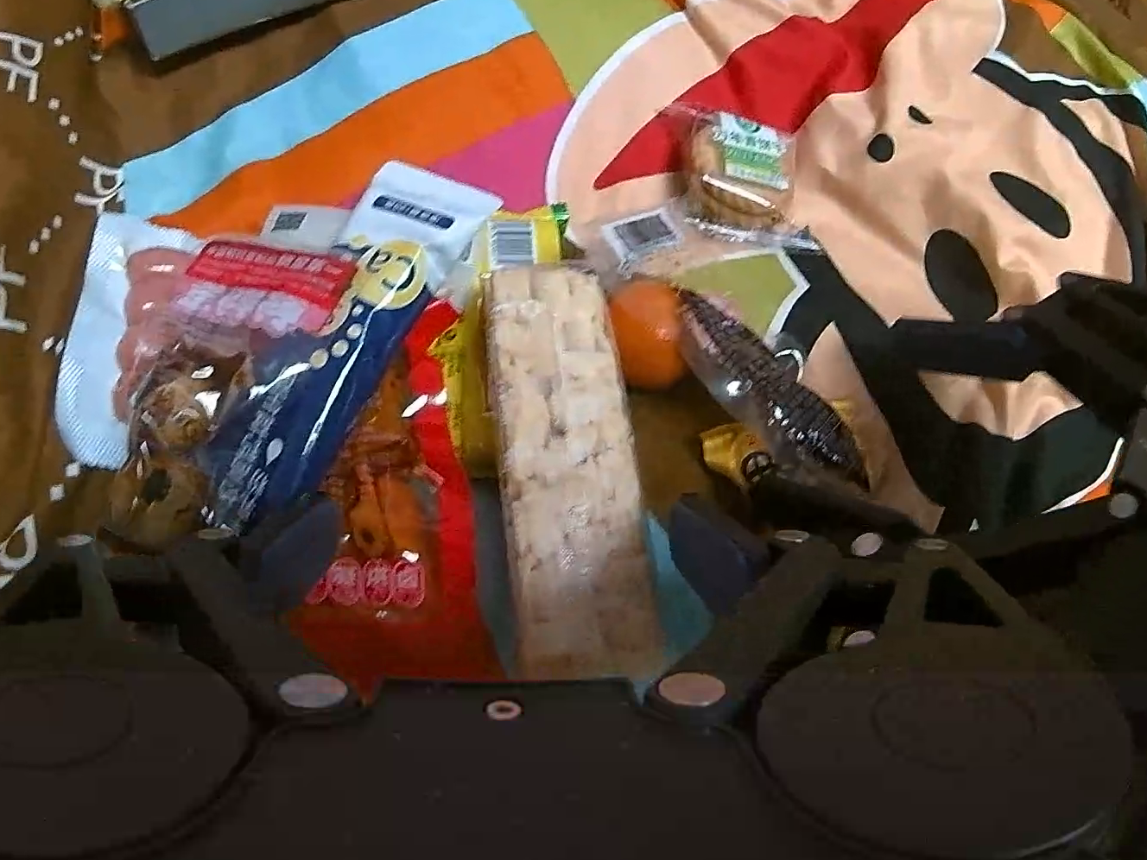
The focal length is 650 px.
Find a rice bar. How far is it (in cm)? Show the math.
Location: (566, 445)
Edges: (499, 480), (637, 467)
Span in the image = √((637 - 499)² + (480 - 467)²) = 139 px
True span ≈ 3.6 cm
Distance from the camera = focal length × true span / span in the image = 650 × 3.6 / 139 = 16.8 cm
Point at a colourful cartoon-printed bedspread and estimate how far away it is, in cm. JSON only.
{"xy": [885, 142], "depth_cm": 24.6}
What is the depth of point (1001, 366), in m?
0.144
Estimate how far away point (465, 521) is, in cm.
18.0
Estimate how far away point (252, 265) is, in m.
0.189
